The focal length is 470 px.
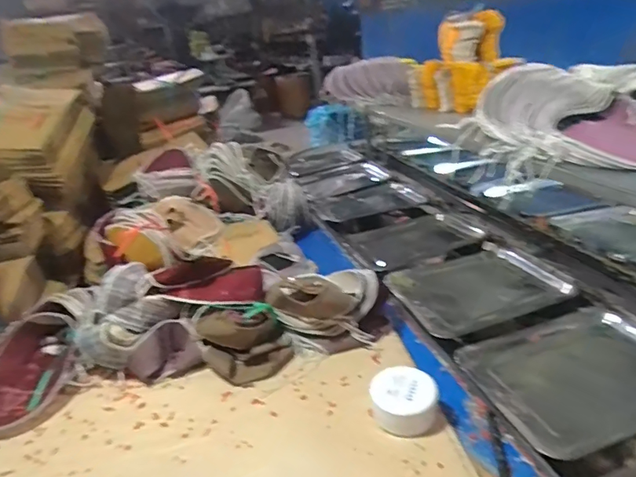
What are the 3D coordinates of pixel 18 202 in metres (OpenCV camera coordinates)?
(-0.756, -0.092, 1.188)

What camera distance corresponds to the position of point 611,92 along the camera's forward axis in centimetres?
86.0

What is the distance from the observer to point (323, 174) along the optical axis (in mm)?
2210

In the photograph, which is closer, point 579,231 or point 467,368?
point 467,368

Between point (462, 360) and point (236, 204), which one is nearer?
point (462, 360)

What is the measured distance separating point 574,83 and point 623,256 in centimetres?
50.1

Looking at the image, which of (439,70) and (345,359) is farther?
(439,70)

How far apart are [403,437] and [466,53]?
116.5 centimetres

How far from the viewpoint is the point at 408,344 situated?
949 millimetres

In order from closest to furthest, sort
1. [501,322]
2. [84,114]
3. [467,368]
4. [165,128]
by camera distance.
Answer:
[467,368]
[501,322]
[84,114]
[165,128]

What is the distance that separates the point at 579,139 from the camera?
0.78 metres

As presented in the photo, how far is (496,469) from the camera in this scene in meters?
0.68

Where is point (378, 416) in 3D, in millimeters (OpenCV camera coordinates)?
(99, 295, 772)

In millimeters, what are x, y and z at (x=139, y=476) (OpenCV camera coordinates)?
(-273, 364, 717)

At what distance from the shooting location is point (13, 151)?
1.24m

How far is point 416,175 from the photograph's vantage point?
2189mm

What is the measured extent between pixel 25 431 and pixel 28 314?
9.46 inches

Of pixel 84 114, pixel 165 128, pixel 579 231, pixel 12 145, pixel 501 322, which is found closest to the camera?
pixel 501 322

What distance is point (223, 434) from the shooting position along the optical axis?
77.6cm

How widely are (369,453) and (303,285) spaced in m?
0.38

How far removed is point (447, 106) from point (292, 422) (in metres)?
1.08

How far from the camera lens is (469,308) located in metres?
1.08

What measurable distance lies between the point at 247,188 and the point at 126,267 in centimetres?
47.6
